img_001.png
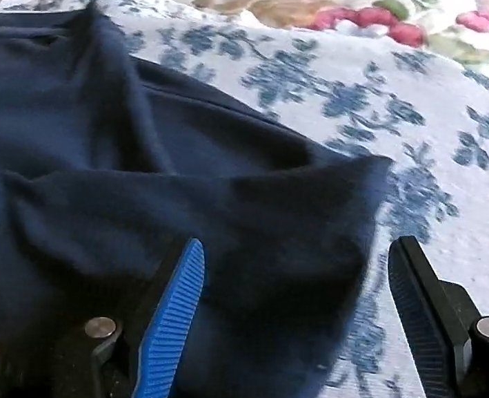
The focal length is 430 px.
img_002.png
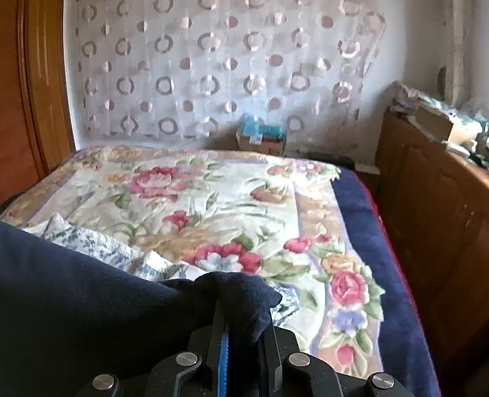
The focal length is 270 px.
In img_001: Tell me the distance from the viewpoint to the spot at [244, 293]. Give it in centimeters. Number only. 13.1
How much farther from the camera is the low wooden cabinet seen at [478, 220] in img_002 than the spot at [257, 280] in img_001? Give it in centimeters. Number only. 77.3
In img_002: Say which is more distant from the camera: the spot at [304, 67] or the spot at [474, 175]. spot at [304, 67]
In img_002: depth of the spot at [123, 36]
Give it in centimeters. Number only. 153.4
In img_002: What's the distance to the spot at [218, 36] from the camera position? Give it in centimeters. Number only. 157.8
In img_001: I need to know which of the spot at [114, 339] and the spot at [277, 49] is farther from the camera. spot at [277, 49]
